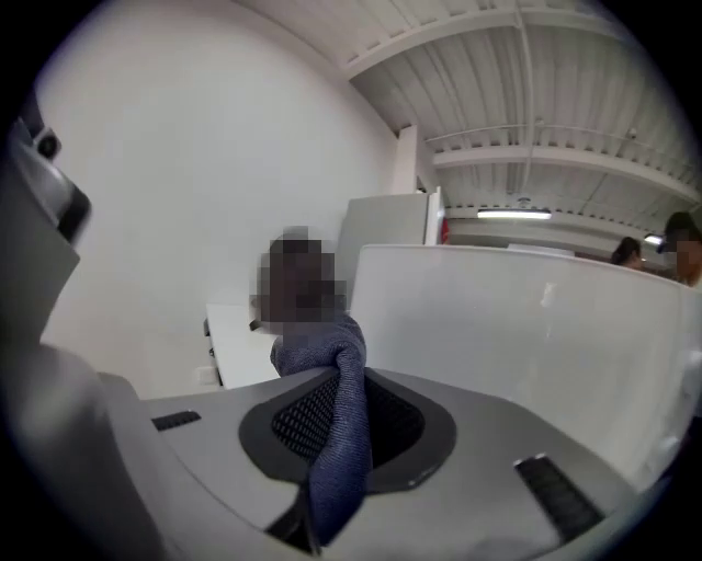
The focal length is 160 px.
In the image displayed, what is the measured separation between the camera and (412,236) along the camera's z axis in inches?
30.04

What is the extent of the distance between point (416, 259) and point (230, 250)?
0.79m

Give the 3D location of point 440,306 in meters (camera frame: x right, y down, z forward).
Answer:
(0.078, 0.021, 0.136)

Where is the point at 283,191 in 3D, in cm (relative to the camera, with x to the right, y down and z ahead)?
(-36.4, -48.7, 77.3)

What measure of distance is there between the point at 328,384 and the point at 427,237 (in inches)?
30.65

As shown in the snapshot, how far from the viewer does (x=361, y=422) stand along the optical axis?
0.08 meters

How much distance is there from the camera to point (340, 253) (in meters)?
0.99

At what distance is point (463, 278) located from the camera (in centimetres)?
12.5

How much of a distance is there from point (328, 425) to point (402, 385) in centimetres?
5.0

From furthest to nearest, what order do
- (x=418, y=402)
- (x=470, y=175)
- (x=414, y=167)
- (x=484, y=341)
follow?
(x=470, y=175) → (x=414, y=167) → (x=484, y=341) → (x=418, y=402)

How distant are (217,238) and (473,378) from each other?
88.3 cm

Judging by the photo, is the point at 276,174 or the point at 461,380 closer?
the point at 461,380

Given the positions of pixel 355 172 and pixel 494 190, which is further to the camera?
pixel 494 190

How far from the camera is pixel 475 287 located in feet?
0.39

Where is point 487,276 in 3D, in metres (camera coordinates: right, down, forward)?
(0.110, -0.005, 0.112)

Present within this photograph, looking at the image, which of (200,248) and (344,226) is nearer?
(200,248)

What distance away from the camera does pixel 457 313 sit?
0.408 feet

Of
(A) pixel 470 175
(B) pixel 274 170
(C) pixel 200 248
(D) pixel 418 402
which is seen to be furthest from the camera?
(A) pixel 470 175

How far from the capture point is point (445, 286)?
13.5cm

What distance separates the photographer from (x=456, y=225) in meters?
2.96

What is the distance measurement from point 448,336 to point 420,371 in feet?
0.14

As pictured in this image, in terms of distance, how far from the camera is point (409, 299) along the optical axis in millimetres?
158

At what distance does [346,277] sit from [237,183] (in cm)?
74.2
